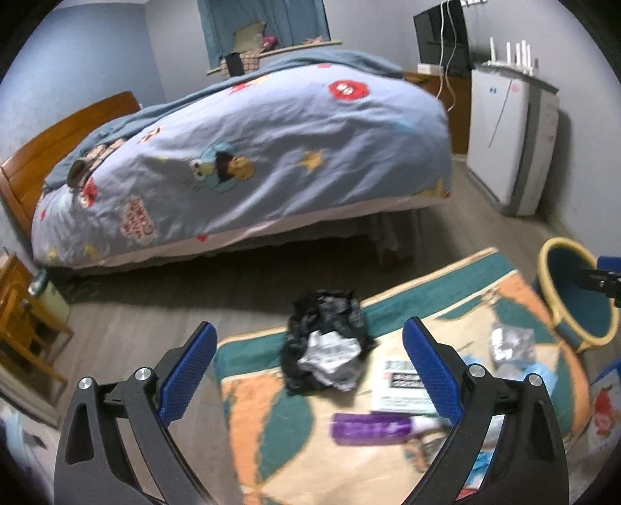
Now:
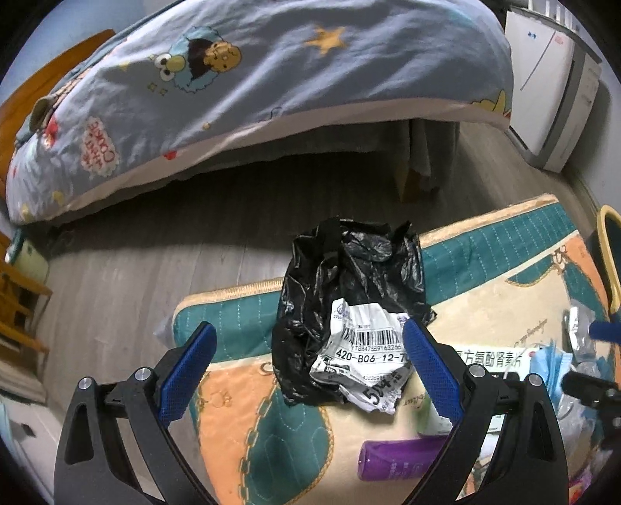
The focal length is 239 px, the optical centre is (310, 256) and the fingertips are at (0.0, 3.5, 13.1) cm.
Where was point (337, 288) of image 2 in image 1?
[315, 325]
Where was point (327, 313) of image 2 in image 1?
[308, 338]
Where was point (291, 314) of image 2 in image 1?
[290, 341]
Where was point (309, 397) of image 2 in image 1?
[302, 388]
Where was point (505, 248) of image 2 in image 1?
[436, 297]
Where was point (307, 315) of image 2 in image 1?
[298, 340]
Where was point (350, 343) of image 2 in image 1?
[321, 352]
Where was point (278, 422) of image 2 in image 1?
[283, 407]
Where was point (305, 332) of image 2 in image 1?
[297, 349]
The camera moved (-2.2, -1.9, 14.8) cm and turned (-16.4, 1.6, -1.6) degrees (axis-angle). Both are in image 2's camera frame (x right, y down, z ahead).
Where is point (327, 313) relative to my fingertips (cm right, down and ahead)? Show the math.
Match in image 1: (308, 338)
Lens distortion: too large to triangulate
Depth by eye ≈ 14.2 cm
Right of the camera = (x − centre x) × depth / focal length = (327 − 310) × 14.2 / 239 = 1.0 cm
Down from the camera = (y − centre y) × depth / focal length = (313 − 256) × 14.2 / 239 = 3.4 cm
From the fingertips = (right, down, depth) − fingertips = (1.0, 3.4, 14.2) − (0.0, 3.5, 13.1) = (1.0, -0.1, 1.1) cm
Between the fingers? maybe
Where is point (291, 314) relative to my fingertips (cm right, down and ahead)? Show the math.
Match in image 1: (290, 341)
Lens distortion: too large to triangulate
Depth by eye ≈ 14.6 cm
Right of the camera = (x − centre x) × depth / focal length = (291 − 310) × 14.6 / 239 = -1.2 cm
Down from the camera = (y − centre y) × depth / focal length = (314 − 256) × 14.6 / 239 = 3.5 cm
From the fingertips = (right, down, depth) − fingertips = (-1.2, 3.5, 14.6) − (0.0, 3.5, 13.1) = (-1.2, 0.0, 1.5) cm
Between the fingers? maybe
